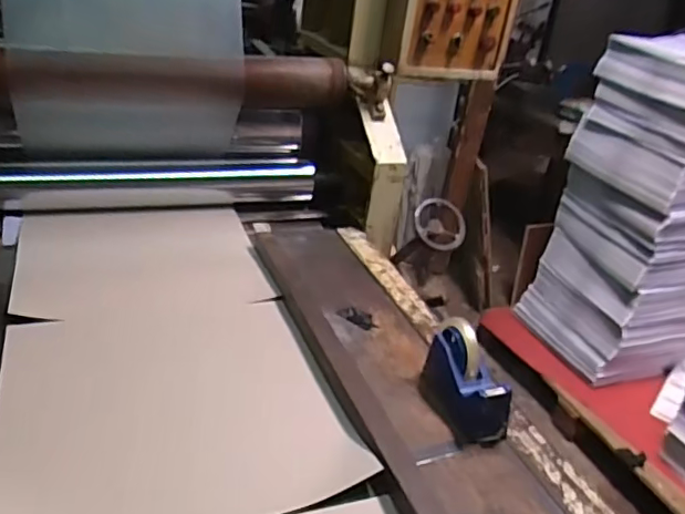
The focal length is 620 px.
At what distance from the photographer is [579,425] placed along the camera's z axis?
2077 mm

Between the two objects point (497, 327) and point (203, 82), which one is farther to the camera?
point (497, 327)

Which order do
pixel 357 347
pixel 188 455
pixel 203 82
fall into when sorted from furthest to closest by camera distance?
pixel 203 82 > pixel 357 347 > pixel 188 455

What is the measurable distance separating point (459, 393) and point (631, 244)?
1.422 m

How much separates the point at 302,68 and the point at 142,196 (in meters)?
0.472

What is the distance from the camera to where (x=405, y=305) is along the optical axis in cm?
117.9

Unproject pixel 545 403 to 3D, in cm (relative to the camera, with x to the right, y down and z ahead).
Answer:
(71.0, 51.4, 219.7)

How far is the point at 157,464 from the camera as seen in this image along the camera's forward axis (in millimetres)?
803

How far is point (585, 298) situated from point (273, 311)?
1.552 m

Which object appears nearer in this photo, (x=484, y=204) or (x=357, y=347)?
(x=357, y=347)

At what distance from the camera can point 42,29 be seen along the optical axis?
1.142 m

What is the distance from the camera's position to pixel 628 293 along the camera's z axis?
2094mm

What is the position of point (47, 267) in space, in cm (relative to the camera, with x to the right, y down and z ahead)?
(-54.5, 1.9, 113.5)

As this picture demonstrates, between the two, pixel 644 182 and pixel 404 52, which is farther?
pixel 644 182

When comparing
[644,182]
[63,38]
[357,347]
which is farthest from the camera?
[644,182]

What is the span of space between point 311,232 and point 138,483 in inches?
30.29

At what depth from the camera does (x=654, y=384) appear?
228.4 cm

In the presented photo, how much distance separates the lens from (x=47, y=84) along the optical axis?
3.909 feet

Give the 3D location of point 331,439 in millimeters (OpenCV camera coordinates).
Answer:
(-15, 241, 824)

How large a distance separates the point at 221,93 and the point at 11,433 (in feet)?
2.576

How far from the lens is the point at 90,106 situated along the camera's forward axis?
1265 millimetres

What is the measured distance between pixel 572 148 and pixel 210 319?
5.336 ft

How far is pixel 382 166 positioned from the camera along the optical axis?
139.5cm
